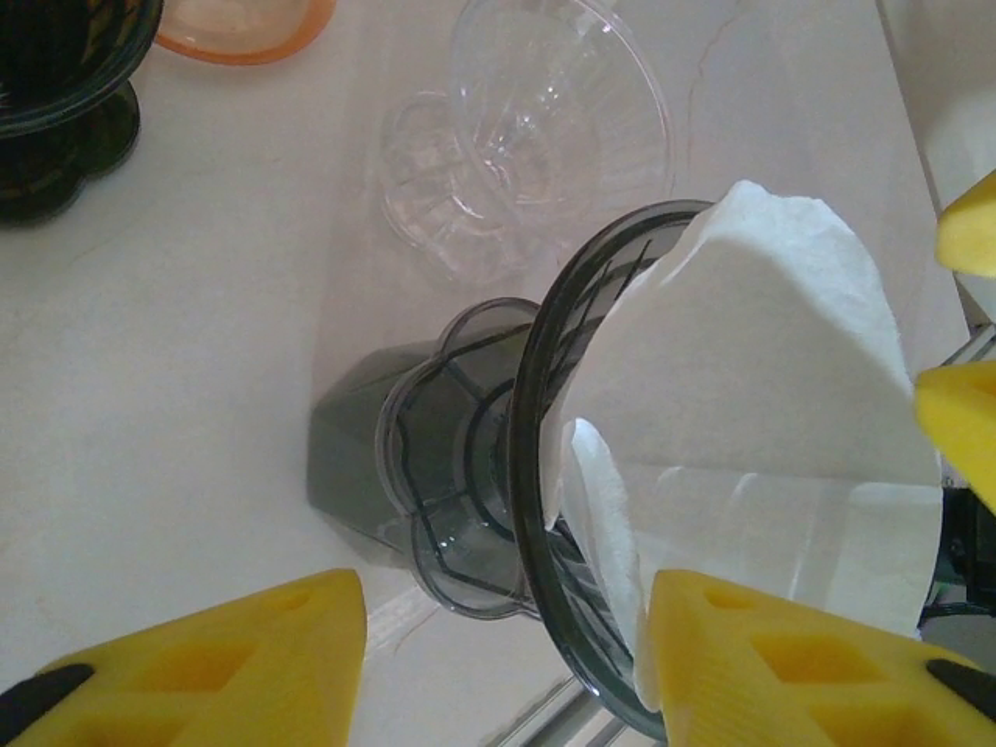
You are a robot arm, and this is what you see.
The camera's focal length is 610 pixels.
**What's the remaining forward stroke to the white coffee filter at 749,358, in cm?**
6.6 cm

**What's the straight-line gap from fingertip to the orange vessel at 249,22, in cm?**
25.7 cm

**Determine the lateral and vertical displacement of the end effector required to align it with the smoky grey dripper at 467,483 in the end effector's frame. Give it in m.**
Left 0.011 m, down 0.029 m

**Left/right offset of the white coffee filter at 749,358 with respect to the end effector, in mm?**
Right 59 mm

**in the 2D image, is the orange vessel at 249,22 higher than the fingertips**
Yes

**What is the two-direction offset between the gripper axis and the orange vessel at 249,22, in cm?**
Left 10.5 cm, up 9.4 cm

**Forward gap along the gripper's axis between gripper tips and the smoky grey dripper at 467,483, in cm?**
7.0 cm

